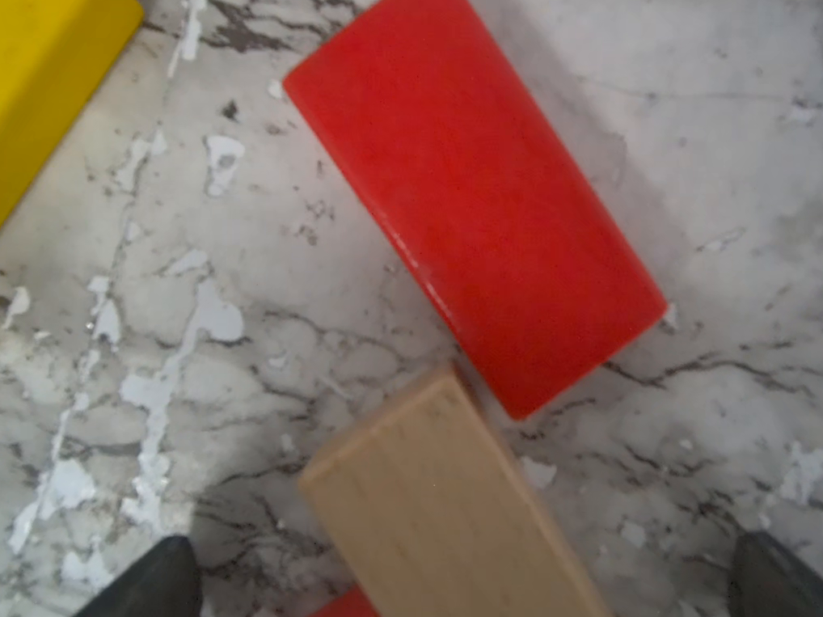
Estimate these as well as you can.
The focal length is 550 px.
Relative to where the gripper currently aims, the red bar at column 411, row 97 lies 6 millimetres left and 72 millimetres up.
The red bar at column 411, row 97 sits 80 millimetres from the camera.
